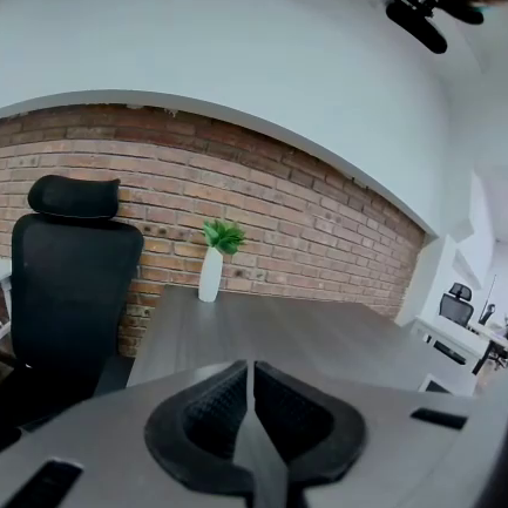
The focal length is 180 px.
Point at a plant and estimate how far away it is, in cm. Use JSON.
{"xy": [223, 236], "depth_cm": 57.9}
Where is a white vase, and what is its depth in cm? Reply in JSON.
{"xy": [214, 261], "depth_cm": 60.4}
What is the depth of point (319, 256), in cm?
87.2
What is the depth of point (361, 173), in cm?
66.7
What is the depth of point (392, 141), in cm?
65.0
